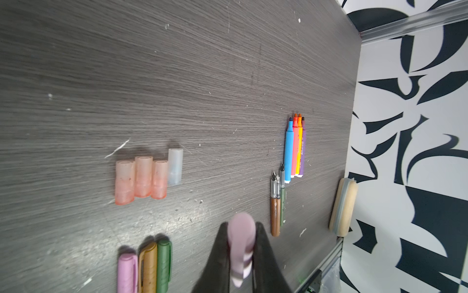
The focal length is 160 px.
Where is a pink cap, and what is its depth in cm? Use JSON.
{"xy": [241, 243], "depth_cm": 6.8}
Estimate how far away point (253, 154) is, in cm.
27.6
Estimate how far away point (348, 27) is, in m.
0.484
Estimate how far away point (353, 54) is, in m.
0.533
